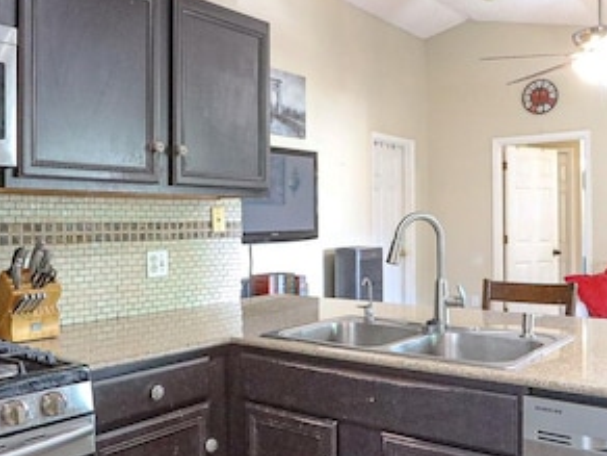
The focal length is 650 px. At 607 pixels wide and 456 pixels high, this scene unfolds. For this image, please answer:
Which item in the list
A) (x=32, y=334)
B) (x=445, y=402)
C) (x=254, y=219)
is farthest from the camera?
(x=254, y=219)

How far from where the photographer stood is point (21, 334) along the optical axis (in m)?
2.01

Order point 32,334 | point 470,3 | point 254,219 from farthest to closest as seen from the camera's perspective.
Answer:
point 470,3 > point 254,219 > point 32,334

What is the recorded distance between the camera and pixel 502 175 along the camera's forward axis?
6.24 m

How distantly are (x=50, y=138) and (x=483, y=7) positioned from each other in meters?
4.64

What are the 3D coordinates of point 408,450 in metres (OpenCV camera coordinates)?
(0.28, 0.60, 1.77)

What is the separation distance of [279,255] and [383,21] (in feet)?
8.41

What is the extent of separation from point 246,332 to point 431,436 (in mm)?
748

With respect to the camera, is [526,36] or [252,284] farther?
[526,36]

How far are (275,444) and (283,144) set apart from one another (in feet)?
9.72

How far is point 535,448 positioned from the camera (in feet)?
5.17

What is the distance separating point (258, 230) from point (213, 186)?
1769 mm

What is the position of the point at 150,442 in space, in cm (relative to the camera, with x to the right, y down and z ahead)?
(-45, 63, 189)

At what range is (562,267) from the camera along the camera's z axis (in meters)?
6.97

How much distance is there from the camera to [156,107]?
88.4 inches

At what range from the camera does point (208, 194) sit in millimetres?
2576

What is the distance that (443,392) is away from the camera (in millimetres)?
1705

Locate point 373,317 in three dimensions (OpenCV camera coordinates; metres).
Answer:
(0.25, 0.33, 2.43)

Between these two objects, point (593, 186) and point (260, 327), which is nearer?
point (260, 327)

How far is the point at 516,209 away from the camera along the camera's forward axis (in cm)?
624

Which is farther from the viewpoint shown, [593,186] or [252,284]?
[593,186]

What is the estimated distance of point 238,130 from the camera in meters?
2.57

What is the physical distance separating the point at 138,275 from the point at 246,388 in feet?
2.41
